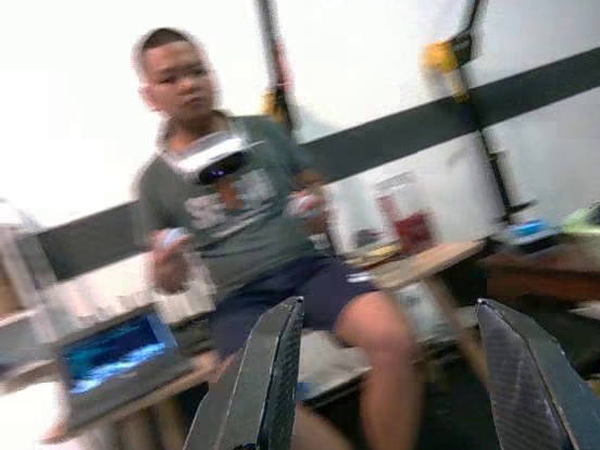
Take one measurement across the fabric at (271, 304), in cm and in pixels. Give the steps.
Real size ≈ 37.0 cm
Endpoints: (212, 320), (371, 280)
Size in pixels = sqrt((371 - 212)^2 + (320 - 280)^2) = 164 px
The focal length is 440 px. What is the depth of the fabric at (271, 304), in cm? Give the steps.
Distance from the camera = focal length * real size / size in pixels = 440 * 37.0 / 164 = 99.3 cm
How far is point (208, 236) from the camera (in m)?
1.045
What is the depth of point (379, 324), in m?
0.880
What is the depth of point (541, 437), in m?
0.075
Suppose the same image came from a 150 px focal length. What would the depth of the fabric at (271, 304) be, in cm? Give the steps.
Distance from the camera = focal length * real size / size in pixels = 150 * 37.0 / 164 = 33.8 cm
